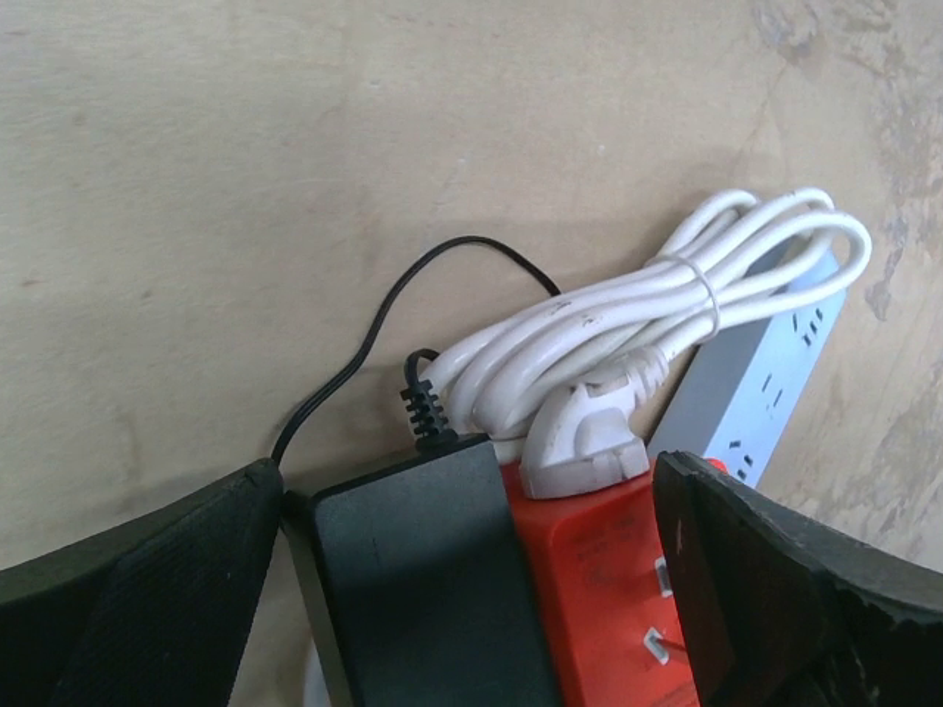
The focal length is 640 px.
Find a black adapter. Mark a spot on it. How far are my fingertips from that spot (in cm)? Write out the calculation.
Where the fingertips would meet: pixel (478, 463), depth ~ 14.8 cm
Black adapter: pixel (404, 544), depth ~ 13.5 cm
Forward = object depth - fingertip depth = 13.5 - 14.8 = -1.3 cm
Right of the fingertips ~ -1.5 cm
Down from the fingertips ~ 1.5 cm
Straight-line distance = sqrt(forward**2 + right**2 + down**2) = sqrt((-1.3)**2 + (-1.5)**2 + 1.5**2) = 2.5 cm
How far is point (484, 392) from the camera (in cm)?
17.3
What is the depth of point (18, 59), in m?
0.123
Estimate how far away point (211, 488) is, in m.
0.122
